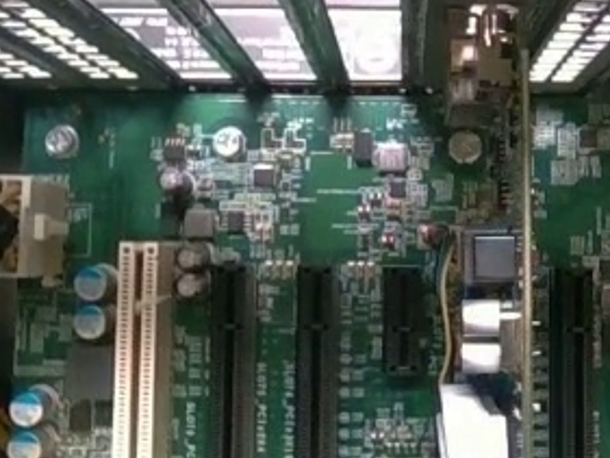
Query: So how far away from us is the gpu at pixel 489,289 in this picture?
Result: Around 14.5 centimeters.
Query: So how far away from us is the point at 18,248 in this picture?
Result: Around 19.5 centimeters.
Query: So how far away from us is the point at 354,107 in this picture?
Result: Around 21.3 centimeters.
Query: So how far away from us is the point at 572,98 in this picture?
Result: Around 20.6 centimeters.
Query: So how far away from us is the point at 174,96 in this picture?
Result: Around 21.8 centimeters.
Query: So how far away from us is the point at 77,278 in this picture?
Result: Around 21.4 centimeters.
